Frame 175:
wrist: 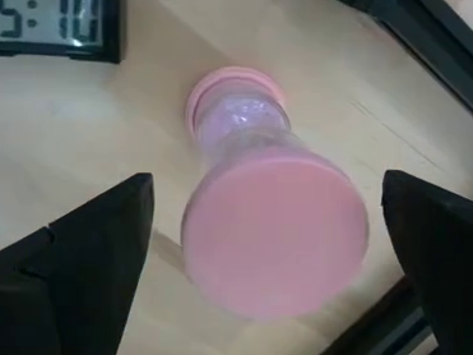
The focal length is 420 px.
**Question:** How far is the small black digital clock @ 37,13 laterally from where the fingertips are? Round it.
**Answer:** Left 9 centimetres.

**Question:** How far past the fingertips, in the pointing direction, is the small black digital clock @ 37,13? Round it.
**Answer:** 7 centimetres.

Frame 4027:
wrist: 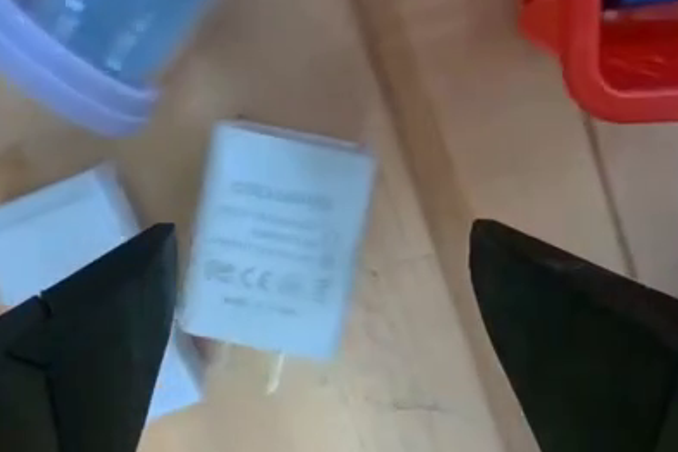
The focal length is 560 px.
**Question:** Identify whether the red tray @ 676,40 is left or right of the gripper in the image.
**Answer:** Right.

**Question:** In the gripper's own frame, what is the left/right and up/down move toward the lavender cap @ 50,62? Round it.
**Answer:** Left 5 centimetres, up 4 centimetres.

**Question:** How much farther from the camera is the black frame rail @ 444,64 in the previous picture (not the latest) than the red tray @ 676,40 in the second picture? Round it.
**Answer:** 7 centimetres.

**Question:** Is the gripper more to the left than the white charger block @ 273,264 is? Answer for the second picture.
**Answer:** No.

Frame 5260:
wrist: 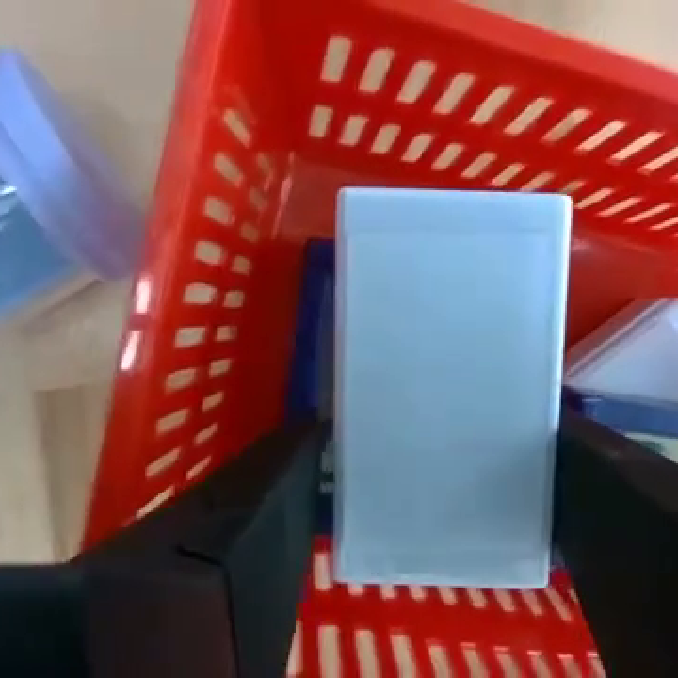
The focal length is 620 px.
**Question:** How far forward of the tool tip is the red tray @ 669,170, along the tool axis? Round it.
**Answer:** 3 centimetres.

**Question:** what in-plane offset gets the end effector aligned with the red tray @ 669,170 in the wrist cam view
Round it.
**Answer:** Right 4 centimetres, up 4 centimetres.

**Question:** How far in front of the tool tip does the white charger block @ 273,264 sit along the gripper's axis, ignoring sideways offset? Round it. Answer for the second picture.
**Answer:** 1 centimetre.

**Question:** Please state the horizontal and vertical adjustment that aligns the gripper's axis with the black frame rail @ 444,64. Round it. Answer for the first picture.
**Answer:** Right 8 centimetres, up 2 centimetres.

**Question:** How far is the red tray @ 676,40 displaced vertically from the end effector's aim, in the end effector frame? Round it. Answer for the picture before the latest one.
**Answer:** Up 4 centimetres.

